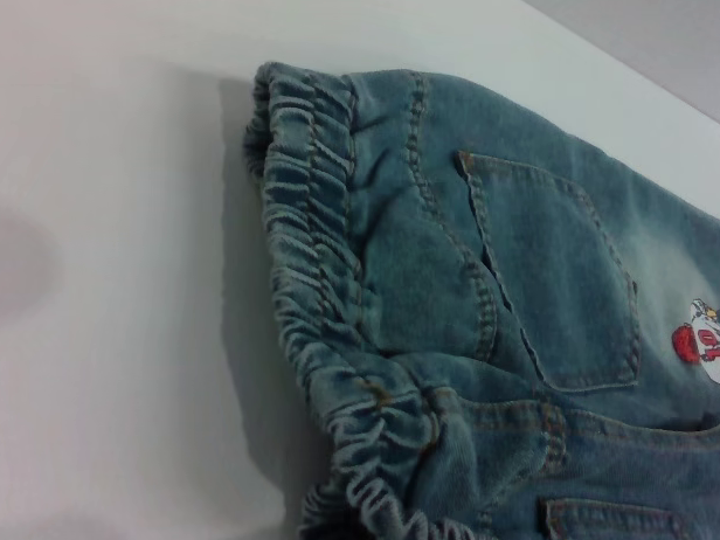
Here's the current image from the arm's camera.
Can you estimate how far pixel x=604, y=303 is from the cloth puckers at x=390, y=401? A rough figure will do. Use a full sentence.

The distance from the cloth puckers at x=390, y=401 to pixel x=604, y=303 is 21 centimetres.

Estimate how far pixel x=172, y=233 lies from pixel x=347, y=490 in the physical scene. A rough figure will do. Use a full sentence.

Pixel x=172, y=233 lies at a distance from pixel x=347, y=490 of about 11 centimetres.

Is pixel x=341, y=118 more in the foreground than the cloth puckers at x=390, y=401? Yes or no?

No

Determine whether pixel x=701, y=112 is located at a distance greater than 30 centimetres from the camera. Yes or no?

Yes

Judging by depth only, is pixel x=347, y=490 nearer to the viewer than pixel x=517, y=70? Yes or no?

Yes

checking depth order, pixel x=137, y=217 or pixel x=604, y=303 nearer the camera? Use a full sentence.

Between pixel x=137, y=217 and pixel x=604, y=303, the one closer to the camera is pixel x=137, y=217.

